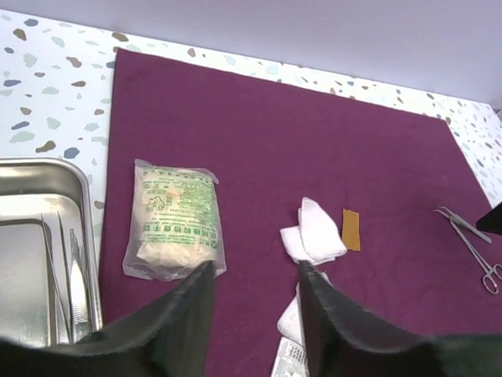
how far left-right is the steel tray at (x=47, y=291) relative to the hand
Left: 17.6 cm.
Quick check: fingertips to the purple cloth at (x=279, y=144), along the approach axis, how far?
28.8 cm.
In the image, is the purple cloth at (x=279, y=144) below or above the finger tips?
Above.
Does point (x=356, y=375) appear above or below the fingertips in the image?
Below.
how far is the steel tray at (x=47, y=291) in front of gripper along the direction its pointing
5.1 cm.
